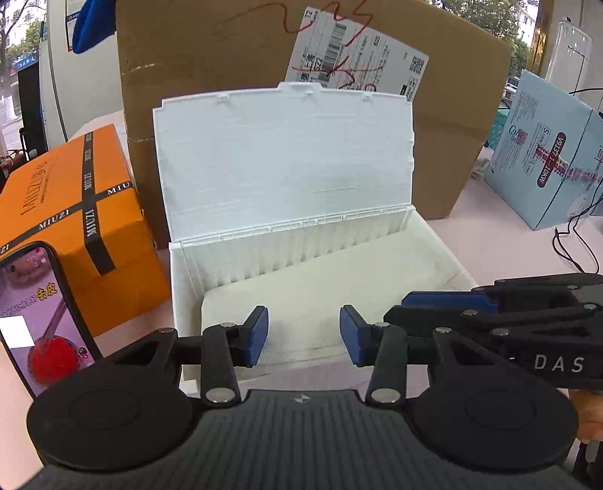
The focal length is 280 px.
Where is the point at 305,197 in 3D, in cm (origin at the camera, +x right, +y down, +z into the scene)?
(0.3, -3.6, 21.0)

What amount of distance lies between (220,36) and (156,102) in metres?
0.074

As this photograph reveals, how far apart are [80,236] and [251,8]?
218 mm

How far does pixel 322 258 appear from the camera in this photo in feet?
0.798

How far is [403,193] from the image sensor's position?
23.2 centimetres

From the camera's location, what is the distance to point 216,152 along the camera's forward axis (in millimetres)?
178

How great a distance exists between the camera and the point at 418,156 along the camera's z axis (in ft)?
0.966

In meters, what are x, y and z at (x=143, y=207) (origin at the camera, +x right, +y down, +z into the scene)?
(-0.160, -0.039, 0.252)

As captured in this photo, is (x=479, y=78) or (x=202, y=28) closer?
(x=202, y=28)

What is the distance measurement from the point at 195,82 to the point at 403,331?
0.222 metres

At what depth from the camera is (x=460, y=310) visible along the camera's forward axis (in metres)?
0.117

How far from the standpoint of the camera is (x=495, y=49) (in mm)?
205

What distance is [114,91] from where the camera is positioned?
1.045 m

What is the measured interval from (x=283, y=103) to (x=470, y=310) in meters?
0.172

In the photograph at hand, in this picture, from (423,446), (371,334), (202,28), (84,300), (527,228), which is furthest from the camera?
(527,228)

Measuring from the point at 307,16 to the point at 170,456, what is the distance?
0.854 feet

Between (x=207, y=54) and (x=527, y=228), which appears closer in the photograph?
(x=207, y=54)

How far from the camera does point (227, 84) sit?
0.196 meters

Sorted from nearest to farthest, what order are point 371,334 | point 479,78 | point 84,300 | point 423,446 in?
1. point 423,446
2. point 371,334
3. point 84,300
4. point 479,78

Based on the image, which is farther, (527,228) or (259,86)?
(527,228)

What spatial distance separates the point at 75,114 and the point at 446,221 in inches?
67.41

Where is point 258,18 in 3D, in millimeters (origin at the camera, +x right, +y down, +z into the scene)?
(-34, -175, 163)

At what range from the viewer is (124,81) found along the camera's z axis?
0.165m
